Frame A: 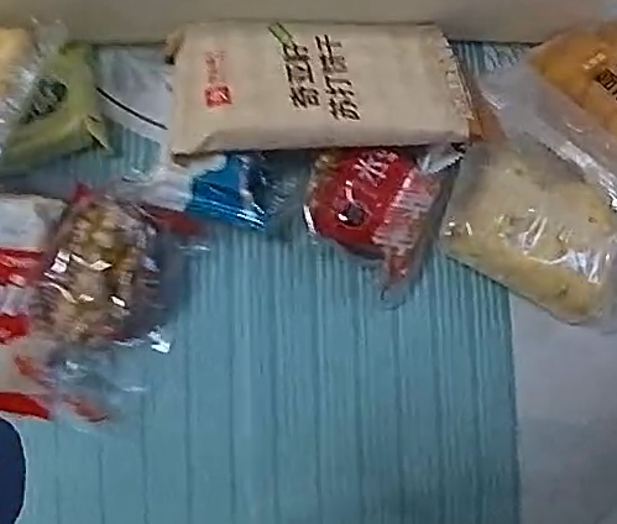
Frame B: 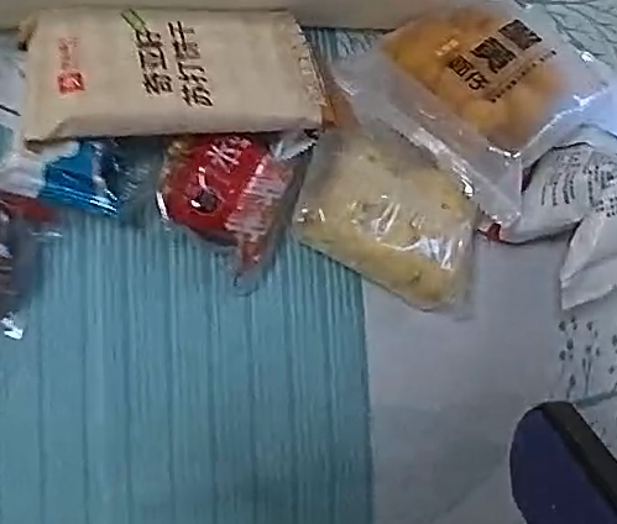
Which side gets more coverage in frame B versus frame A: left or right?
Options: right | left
right
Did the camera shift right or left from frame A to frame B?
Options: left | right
right
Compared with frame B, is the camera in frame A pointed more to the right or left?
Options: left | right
left
